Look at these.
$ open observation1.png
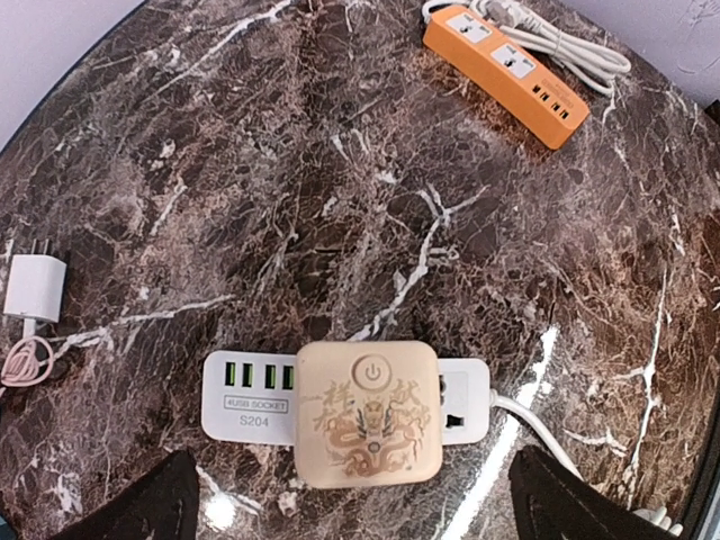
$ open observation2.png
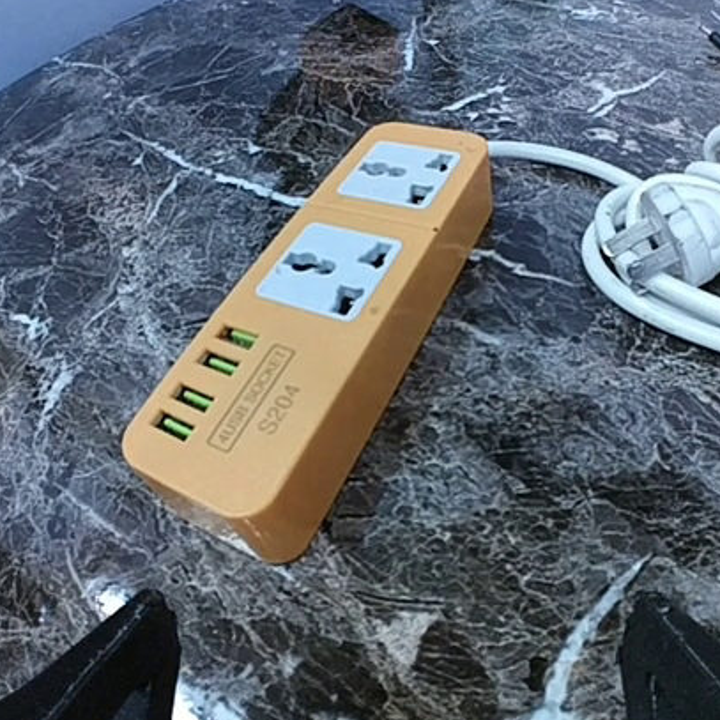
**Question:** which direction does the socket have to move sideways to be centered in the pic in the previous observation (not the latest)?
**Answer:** Right

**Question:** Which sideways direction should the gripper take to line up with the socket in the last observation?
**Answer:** Left

